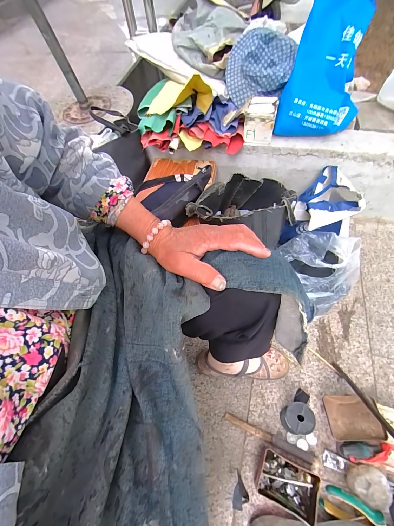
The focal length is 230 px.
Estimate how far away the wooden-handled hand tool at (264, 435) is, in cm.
55.6
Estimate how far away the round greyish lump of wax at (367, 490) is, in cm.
47.2
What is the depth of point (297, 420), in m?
0.51
